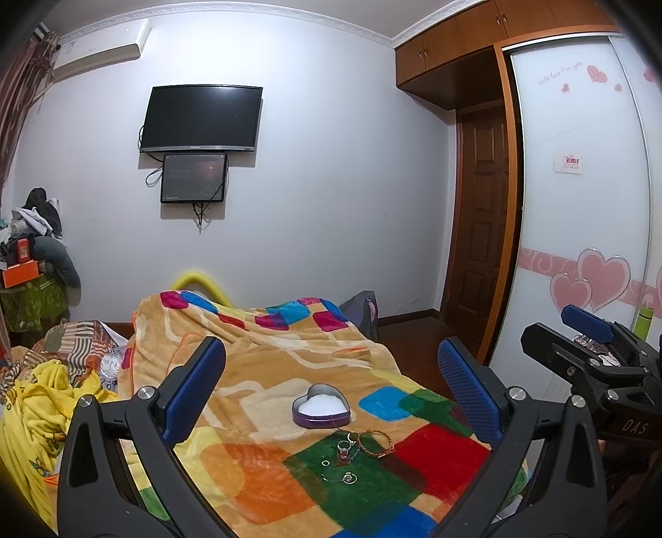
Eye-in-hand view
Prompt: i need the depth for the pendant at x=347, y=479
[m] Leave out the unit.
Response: 0.259

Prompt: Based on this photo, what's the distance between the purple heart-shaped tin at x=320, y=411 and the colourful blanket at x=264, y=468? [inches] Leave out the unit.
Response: 6.5

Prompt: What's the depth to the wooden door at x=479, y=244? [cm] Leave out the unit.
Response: 184.8

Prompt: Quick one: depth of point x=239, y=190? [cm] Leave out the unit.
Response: 143.9

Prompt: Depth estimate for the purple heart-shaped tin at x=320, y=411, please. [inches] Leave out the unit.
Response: 15.7

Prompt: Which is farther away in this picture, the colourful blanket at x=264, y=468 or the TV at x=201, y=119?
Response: TV

